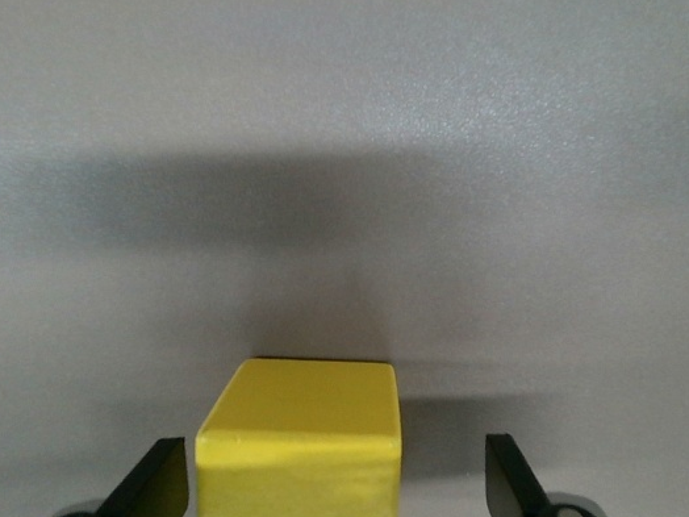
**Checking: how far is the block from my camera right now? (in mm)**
121 millimetres

